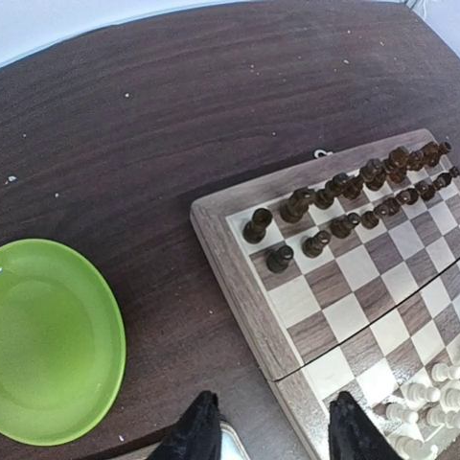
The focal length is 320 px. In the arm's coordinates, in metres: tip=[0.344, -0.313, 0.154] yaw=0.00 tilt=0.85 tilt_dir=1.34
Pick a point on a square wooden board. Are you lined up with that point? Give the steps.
Square wooden board: pixel (214, 230)
Going straight down, the gripper lands at: (225, 382)
Error right in the image ≈ -0.016 m
Error up in the image ≈ 0.107 m
Image right, in the arm's axes = (cos(yaw), sin(yaw)) = (cos(0.00), sin(0.00)) = (1.000, 0.000)
Image up, in the arm's axes = (-sin(yaw), cos(yaw)) = (0.000, 1.000)
Move = error right × image right + error up × image up = -0.016 × (1.000, 0.000) + 0.107 × (0.000, 1.000) = (-0.016, 0.107) m
Target = tip + move = (0.344, -0.313) + (-0.016, 0.107) = (0.328, -0.206) m
Distance to move = √((-0.016)² + 0.107²) = 0.108 m
Lined up (within 0.02 m)? 0.108 ≥ 0.02, so no
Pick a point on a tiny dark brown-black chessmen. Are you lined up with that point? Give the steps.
Tiny dark brown-black chessmen: pixel (372, 172)
Going straight down, the gripper lands at: (225, 382)
Error right in the image ≈ 0.096 m
Error up in the image ≈ 0.151 m
Image right, in the arm's axes = (cos(yaw), sin(yaw)) = (cos(0.00), sin(0.00)) = (1.000, 0.000)
Image up, in the arm's axes = (-sin(yaw), cos(yaw)) = (0.000, 1.000)
Move = error right × image right + error up × image up = 0.096 × (1.000, 0.000) + 0.151 × (0.000, 1.000) = (0.096, 0.151) m
Target = tip + move = (0.344, -0.313) + (0.096, 0.151) = (0.440, -0.162) m
Distance to move = √(0.096² + 0.151²) = 0.179 m
Lined up (within 0.02 m)? 0.179 ≥ 0.02, so no
